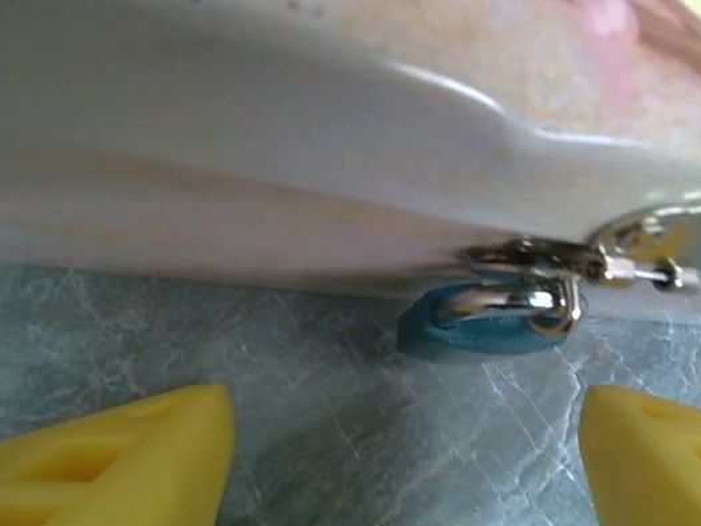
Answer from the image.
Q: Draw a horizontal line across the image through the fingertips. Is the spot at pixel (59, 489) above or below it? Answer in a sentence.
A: The spot at pixel (59, 489) appears below the fingertips in the image.
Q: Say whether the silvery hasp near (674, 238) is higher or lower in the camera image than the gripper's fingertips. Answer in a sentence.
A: The silvery hasp near (674, 238) is higher in the camera image.
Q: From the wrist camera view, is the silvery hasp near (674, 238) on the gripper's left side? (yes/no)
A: No.
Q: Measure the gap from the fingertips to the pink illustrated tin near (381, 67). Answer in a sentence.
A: The straight-line distance between the gripper tips and the pink illustrated tin near (381, 67) is 0.075 meters.
